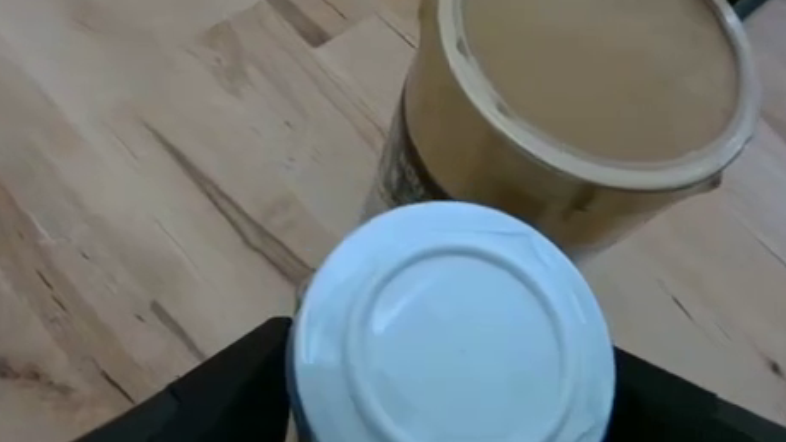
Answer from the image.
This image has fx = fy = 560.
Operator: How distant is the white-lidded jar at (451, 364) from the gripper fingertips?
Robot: Something like 3.7 cm.
